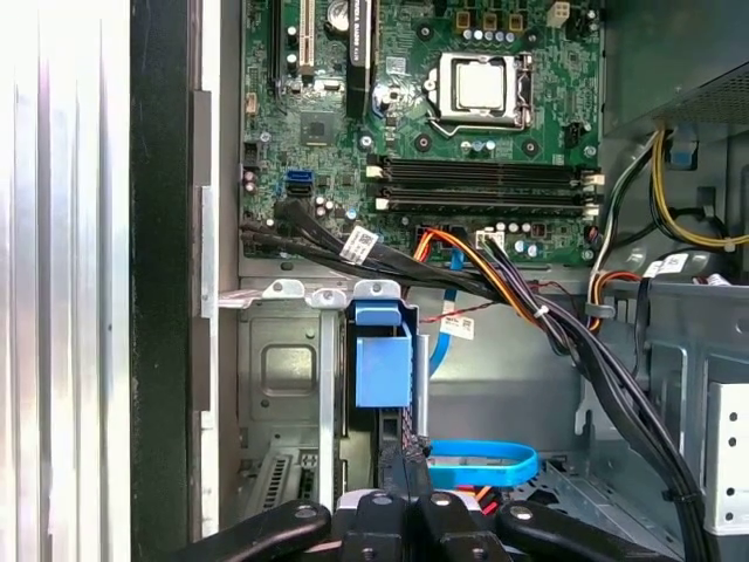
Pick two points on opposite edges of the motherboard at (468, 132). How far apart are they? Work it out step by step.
Actual span: about 24.5 cm
Opposite edges: (242, 132), (598, 132)
Apparent span = 598 - 242 = 356 px
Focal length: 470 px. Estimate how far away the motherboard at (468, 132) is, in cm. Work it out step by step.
Distance from the camera = focal length * actual span / apparent span = 470 * 24.5 / 356 = 32.3 cm
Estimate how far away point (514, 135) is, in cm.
31.7
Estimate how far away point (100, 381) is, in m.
0.151
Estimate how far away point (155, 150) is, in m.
0.147
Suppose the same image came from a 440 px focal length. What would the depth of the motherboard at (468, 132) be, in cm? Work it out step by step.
Distance from the camera = focal length * actual span / apparent span = 440 * 24.5 / 356 = 30.3 cm
